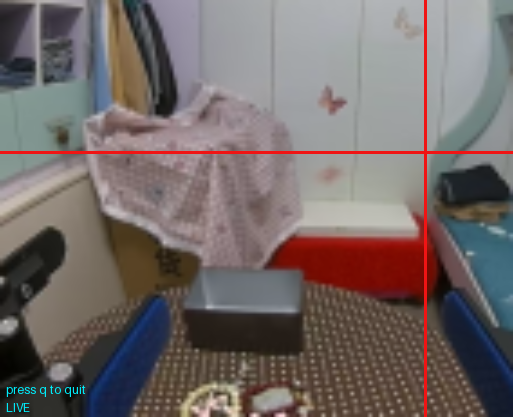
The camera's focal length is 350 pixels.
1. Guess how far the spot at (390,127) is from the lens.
About 60.7 inches
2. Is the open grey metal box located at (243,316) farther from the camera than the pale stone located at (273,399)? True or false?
True
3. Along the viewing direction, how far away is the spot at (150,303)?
About 4.2 inches
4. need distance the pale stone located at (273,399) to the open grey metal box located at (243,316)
About 4.0 inches
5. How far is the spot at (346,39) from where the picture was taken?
About 56.5 inches
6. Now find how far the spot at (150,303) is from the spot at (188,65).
About 64.3 inches
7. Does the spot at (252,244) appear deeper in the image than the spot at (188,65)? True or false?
False
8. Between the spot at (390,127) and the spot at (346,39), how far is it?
About 18.3 inches
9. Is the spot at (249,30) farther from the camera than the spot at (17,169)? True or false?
True
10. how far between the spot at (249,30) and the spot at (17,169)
About 46.0 inches
